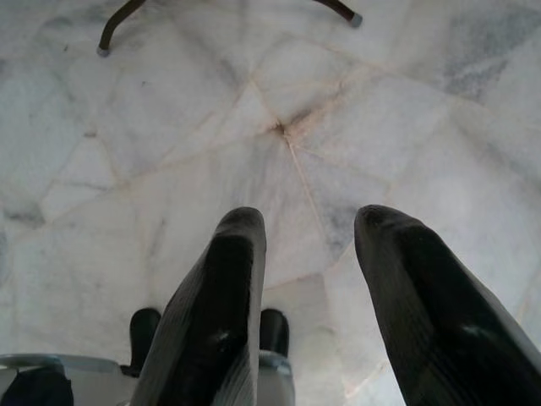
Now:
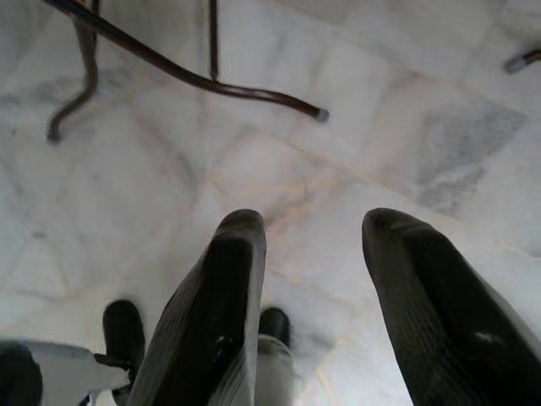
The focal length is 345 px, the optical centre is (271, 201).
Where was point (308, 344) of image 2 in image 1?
[346, 216]
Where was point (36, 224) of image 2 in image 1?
[88, 125]
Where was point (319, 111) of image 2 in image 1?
[353, 15]
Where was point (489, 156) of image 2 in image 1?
[511, 49]
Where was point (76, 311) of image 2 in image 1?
[127, 196]
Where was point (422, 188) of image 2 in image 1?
[449, 78]
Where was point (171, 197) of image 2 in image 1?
[215, 96]
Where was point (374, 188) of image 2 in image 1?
[404, 81]
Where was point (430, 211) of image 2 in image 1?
[457, 98]
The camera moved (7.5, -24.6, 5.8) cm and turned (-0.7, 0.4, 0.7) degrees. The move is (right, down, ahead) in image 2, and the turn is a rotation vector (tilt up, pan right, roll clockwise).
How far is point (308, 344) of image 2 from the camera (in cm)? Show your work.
Same point in image 1: (346, 216)
Lens distortion: small
Without the rotation = (346, 216) rotated by (0.7, -0.4, -0.7) degrees = (344, 211)
Parallax in y = 211 - 344 = -133 px
Pixels from centre = 211 - 201 = 10 px
Depth = (focal length * move down - pixels from centre * move ahead) / parallax = (345 * (-24.6) - 10 * 5.8) / (-133) = (-8487 - 58) / (-133) = -8545 / (-133) = 64.2 cm
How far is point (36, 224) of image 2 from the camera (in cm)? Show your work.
Same point in image 1: (88, 125)
Lens distortion: small
Without the rotation = (88, 125) rotated by (0.7, -0.4, -0.7) degrees = (83, 123)
Parallax in y = 123 - 224 = -101 px
Pixels from centre = 123 - 201 = -78 px
Depth = (focal length * move down - pixels from centre * move ahead) / parallax = (345 * (-24.6) - (-78) * 5.8) / (-101) = (-8487 - (-452.4)) / (-101) = -8034.6 / (-101) = 79.6 cm
